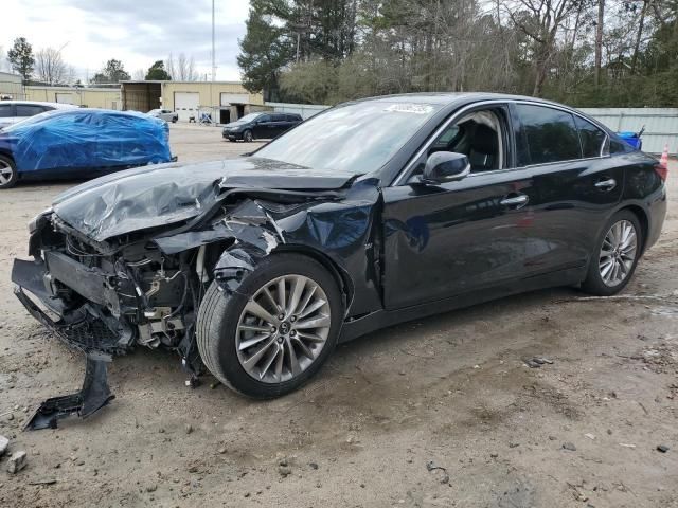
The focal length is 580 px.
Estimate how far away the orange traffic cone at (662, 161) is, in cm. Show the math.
Edge pixels: (666, 146), (662, 178)
Real span ≈ 30.2 cm
Span in the image = √((666 − 662)² + (178 − 146)²) = 32 px
Depth = focal length × real span ÷ span in the image = 580 × 30.2 ÷ 32 = 547.4 cm
